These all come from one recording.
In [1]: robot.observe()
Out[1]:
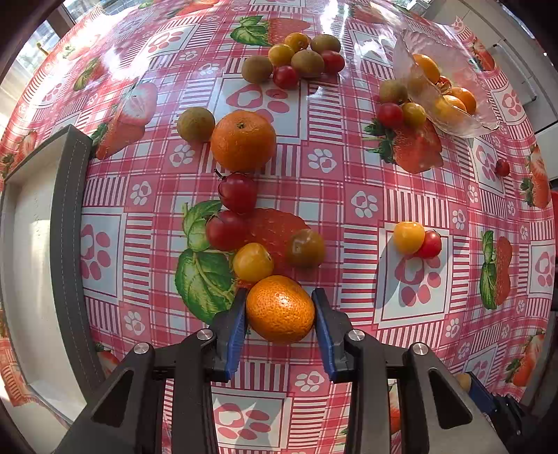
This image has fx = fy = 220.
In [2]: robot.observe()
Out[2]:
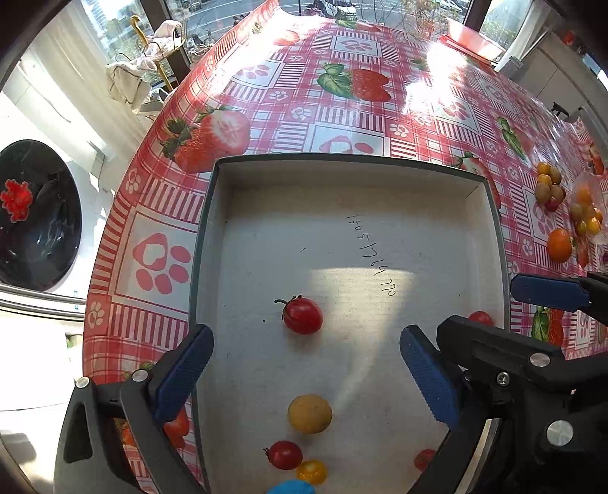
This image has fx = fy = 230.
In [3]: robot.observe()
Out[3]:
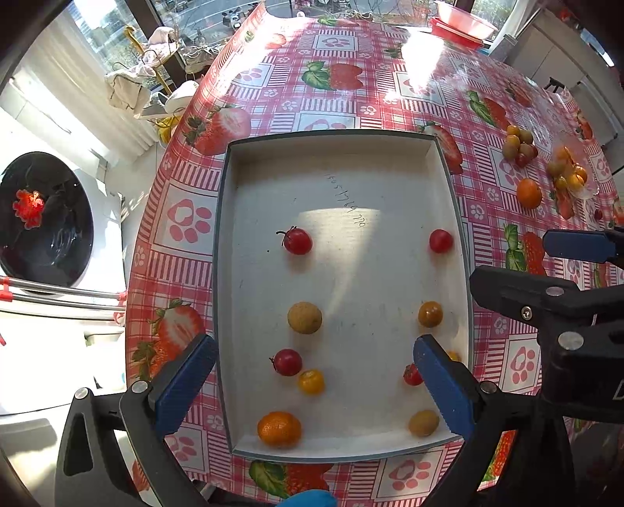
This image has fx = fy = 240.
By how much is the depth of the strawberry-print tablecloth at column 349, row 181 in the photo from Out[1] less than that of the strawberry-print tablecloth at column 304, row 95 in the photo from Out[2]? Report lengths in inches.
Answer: 2.7
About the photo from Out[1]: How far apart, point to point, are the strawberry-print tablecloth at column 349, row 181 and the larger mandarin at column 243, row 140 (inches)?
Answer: 2.9
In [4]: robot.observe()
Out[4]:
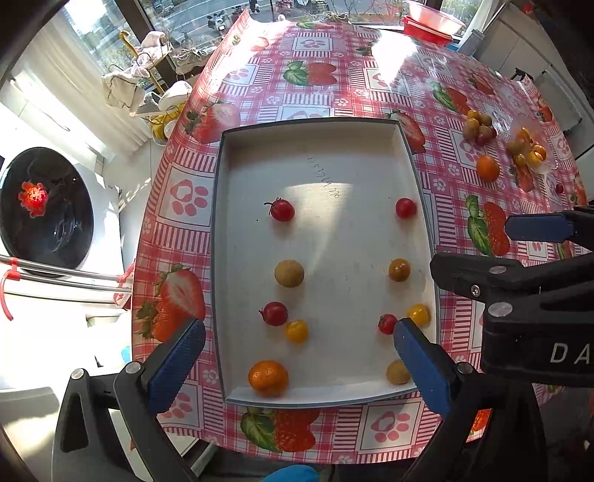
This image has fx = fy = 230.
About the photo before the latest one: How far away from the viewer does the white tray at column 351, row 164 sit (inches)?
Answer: 8.9
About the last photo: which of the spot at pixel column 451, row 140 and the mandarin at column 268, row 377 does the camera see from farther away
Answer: spot at pixel column 451, row 140
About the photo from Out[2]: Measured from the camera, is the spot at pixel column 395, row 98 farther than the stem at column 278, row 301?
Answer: yes
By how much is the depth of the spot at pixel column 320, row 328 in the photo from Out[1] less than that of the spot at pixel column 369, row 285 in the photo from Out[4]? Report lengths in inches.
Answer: 5.2
